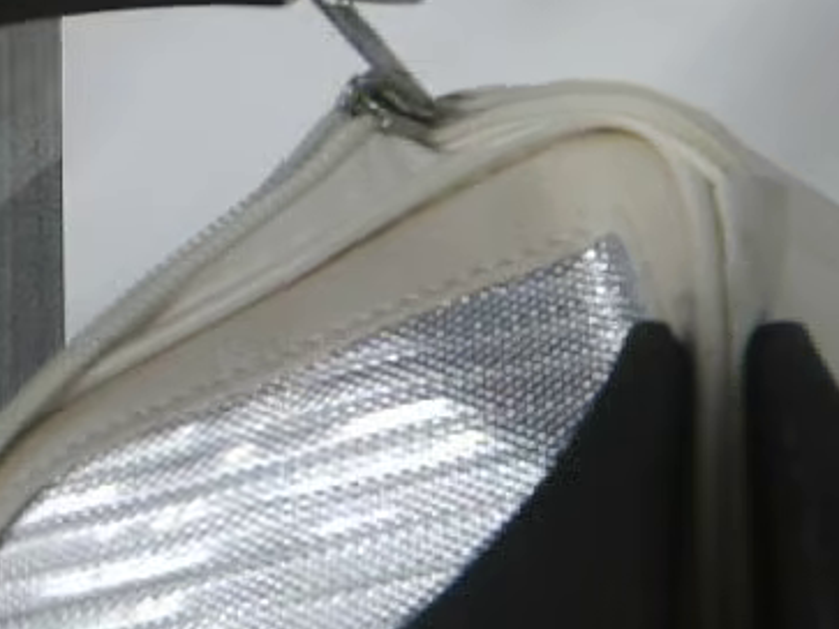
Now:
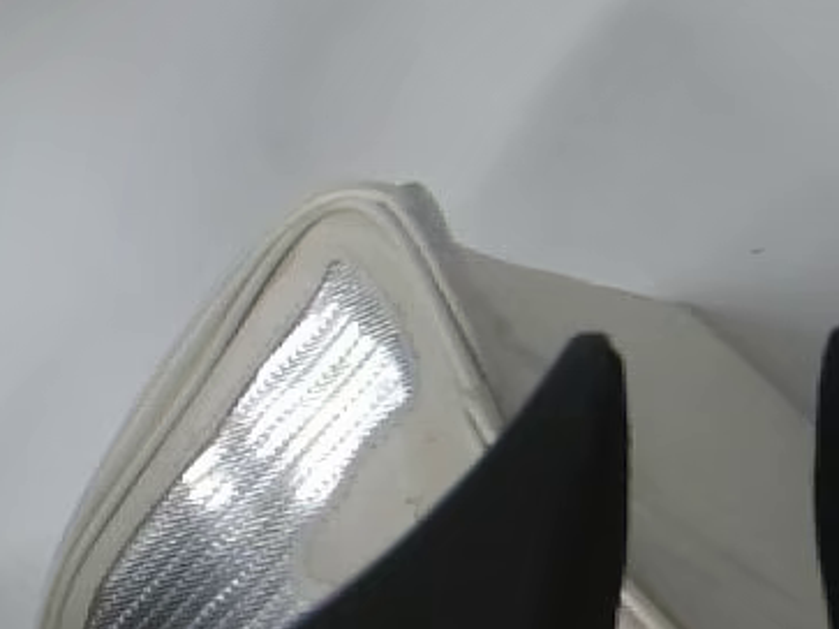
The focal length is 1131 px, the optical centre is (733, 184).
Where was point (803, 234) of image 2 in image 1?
out of view
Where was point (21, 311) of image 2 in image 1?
[177, 39]
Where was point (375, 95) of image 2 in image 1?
out of view
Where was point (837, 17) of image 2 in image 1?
out of view
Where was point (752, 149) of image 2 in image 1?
out of view
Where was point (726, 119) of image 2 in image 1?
out of view
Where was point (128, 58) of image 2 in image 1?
out of view
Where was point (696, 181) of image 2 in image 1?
out of view
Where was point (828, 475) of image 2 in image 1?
on the gripper
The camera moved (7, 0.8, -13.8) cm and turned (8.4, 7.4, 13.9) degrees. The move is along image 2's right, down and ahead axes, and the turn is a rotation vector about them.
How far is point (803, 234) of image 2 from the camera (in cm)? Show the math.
Match in image 1: out of view, so can't triangulate
Depth ≈ 36.5 cm
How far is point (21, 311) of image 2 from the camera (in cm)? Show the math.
Match in image 1: (177, 39)
Lens distortion: too large to triangulate
Depth ≈ 58.5 cm
